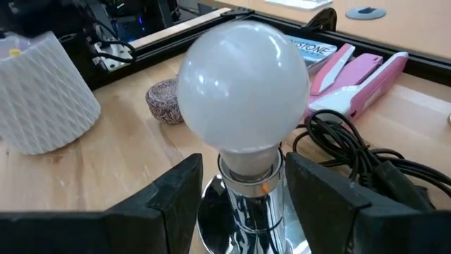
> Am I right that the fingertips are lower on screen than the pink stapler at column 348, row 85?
Yes.
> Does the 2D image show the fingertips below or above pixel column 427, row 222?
The fingertips appear above pixel column 427, row 222 in the 2D image.
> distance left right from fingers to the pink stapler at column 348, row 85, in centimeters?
Laterally, the pink stapler at column 348, row 85 lies away from the gripper tips by 12.3 centimeters to the right.
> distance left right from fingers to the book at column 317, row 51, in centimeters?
Laterally, the book at column 317, row 51 lies away from the gripper tips by 12.6 centimeters to the right.
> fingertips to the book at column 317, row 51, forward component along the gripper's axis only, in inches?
Along the tool axis, the book at column 317, row 51 sits beyond the tool tip by 10.3 inches.
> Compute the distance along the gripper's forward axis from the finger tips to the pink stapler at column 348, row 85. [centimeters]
Looking down the gripper's axis, the fingertips are behind the pink stapler at column 348, row 85 by 15.2 centimeters.
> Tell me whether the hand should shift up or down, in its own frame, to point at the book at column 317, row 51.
In the gripper's frame, the vertical direction toward the book at column 317, row 51 is up.
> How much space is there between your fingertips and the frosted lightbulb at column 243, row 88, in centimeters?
Straight-line range from the fingertips to the frosted lightbulb at column 243, row 88: 5.3 centimeters.
